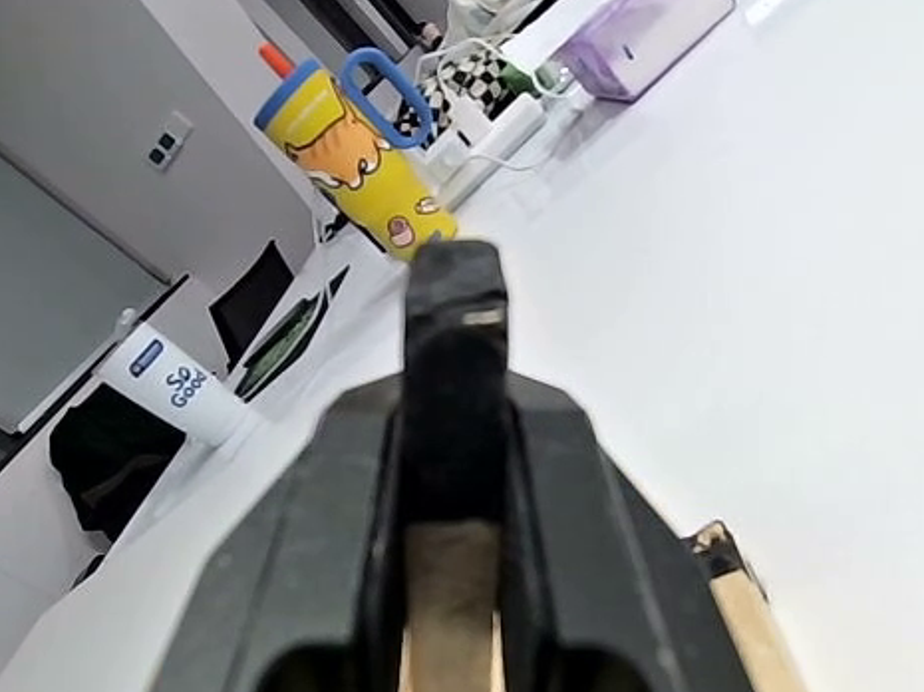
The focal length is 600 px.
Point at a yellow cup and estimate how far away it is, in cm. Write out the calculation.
Pixel: (330, 130)
Opposite edges: (298, 68), (455, 225)
Size in the image = √((455 - 298)² + (225 - 68)²) = 222 px
Actual size ≈ 19.8 cm
Depth = focal length · actual size / size in the image = 600 · 19.8 / 222 = 53.5 cm
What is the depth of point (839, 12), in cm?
30.2
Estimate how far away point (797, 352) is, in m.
0.18
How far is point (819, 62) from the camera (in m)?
0.28
